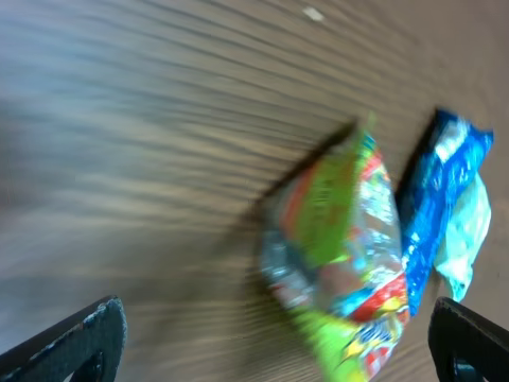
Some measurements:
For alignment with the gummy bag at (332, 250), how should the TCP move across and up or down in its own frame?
right by 2.9 cm, down by 3.1 cm

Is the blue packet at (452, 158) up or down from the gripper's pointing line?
down

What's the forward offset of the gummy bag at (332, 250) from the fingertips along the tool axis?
about 7.6 cm

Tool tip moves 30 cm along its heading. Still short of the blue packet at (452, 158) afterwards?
no

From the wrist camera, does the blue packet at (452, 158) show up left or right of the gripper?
right

